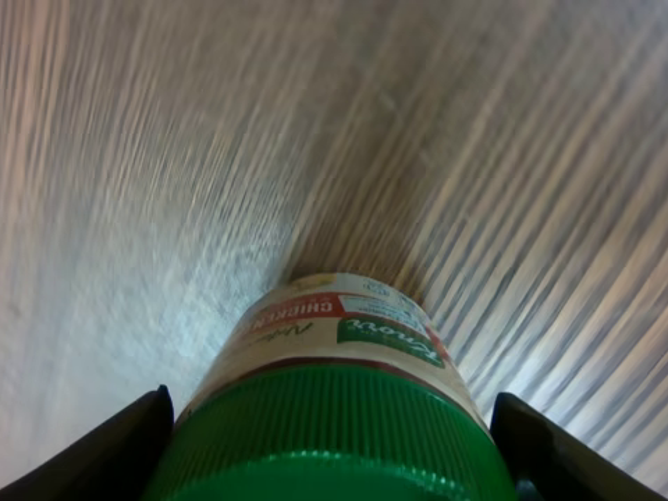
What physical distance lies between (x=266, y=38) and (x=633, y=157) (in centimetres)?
10.5

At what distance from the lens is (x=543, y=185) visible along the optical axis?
12.6cm

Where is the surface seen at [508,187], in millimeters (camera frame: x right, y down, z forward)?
(49, -18, 128)

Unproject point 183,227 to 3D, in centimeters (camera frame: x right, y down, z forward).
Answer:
(-5.0, -0.8, 14.8)

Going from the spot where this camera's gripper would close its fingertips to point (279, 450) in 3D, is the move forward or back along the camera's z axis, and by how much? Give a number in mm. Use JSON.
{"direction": "back", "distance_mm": 32}

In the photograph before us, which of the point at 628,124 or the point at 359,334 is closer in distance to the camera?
the point at 359,334

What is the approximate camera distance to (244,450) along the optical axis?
6.4cm

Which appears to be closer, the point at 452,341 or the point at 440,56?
the point at 440,56

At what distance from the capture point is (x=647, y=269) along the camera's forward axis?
0.130m

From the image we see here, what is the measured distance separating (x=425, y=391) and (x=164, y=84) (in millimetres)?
113

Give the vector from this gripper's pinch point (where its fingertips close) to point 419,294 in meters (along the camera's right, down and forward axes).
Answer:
(0.028, -0.021, 0.048)

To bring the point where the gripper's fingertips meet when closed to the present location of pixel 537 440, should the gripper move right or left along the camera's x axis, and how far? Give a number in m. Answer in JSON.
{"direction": "right", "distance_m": 0.034}

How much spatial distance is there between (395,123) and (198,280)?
0.272 feet

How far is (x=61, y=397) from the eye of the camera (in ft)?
0.598

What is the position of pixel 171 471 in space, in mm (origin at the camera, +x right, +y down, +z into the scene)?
(-24, 33, 68)

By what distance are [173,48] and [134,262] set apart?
0.234 feet

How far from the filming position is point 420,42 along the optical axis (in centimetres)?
11.9

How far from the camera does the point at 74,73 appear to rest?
0.136 m

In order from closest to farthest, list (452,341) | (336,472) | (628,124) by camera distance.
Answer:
(336,472) < (628,124) < (452,341)

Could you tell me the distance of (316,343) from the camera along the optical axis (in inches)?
3.43

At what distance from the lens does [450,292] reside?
141mm

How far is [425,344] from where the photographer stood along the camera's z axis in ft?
0.342

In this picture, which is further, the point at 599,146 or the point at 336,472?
the point at 599,146

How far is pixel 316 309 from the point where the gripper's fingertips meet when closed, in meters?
0.024

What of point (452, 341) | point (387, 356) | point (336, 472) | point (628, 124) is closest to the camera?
point (336, 472)

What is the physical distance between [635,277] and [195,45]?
5.66 inches

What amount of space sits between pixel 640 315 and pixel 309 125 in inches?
4.47
